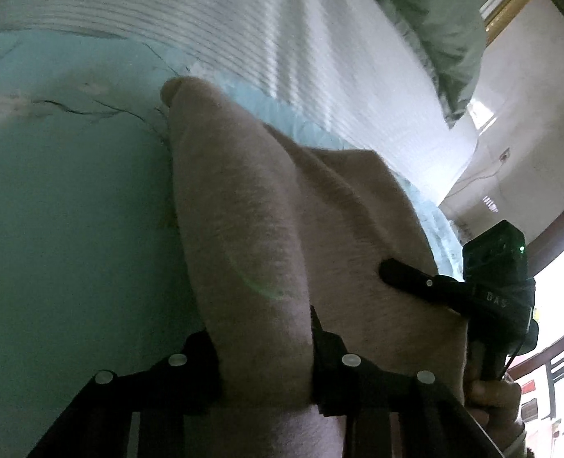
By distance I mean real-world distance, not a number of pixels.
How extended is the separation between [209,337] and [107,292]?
71 millimetres

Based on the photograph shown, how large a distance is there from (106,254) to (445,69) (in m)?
0.582

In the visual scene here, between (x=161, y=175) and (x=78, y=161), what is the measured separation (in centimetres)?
6.6

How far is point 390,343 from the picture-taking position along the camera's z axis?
0.471ft

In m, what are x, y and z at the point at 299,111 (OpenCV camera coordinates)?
(0.027, -0.172, 0.343)

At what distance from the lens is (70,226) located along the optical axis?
111mm

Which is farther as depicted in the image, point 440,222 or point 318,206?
point 440,222

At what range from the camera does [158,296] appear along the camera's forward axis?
0.424 feet

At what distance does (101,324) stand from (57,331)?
0.086ft

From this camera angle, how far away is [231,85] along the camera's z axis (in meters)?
0.278

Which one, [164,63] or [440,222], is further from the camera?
[440,222]

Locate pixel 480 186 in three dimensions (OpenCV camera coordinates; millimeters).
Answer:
(1177, -275, 1153)

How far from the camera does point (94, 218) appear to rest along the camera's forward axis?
124 mm

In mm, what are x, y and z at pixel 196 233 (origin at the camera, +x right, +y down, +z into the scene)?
(-37, 2, 106)

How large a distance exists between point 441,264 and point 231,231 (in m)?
0.456

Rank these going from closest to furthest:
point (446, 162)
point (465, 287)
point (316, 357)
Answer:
point (316, 357) → point (465, 287) → point (446, 162)

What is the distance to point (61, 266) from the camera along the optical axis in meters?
0.098

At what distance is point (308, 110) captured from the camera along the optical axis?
0.346m

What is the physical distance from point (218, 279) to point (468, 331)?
6.64 inches

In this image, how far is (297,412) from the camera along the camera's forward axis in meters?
0.069

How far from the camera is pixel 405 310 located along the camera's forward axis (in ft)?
0.510

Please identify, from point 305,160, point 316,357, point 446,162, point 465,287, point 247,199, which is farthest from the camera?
point 446,162

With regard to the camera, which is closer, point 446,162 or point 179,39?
point 179,39
